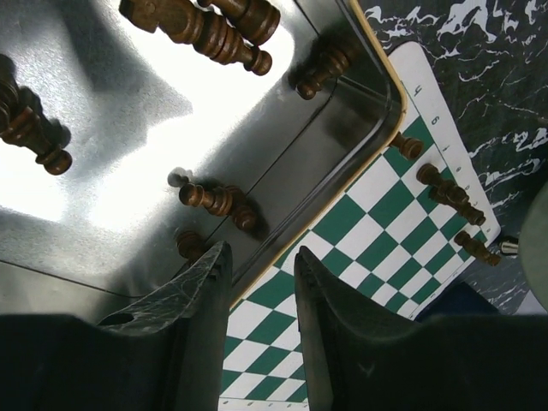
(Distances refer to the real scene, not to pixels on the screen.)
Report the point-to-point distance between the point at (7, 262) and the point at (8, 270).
0.4 cm
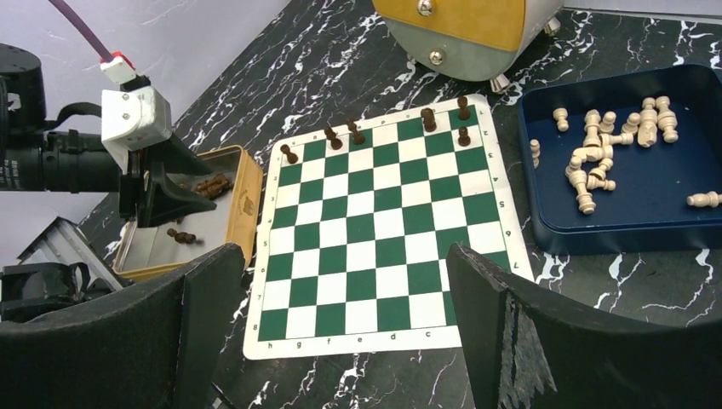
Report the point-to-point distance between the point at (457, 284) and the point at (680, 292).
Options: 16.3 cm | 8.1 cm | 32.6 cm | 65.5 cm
32.6 cm
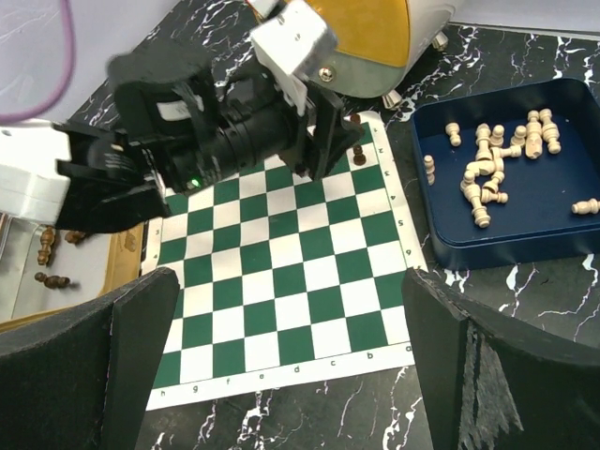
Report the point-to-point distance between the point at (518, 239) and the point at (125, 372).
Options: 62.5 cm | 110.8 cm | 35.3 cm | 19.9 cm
35.3 cm
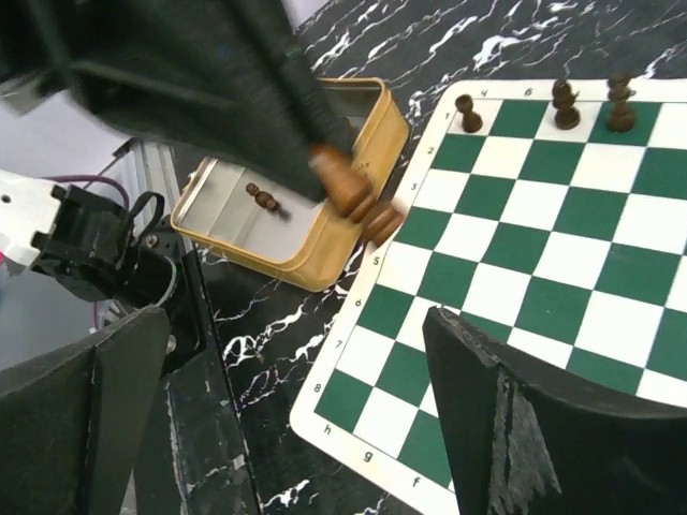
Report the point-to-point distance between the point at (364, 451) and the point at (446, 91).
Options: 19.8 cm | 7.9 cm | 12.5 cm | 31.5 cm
31.5 cm
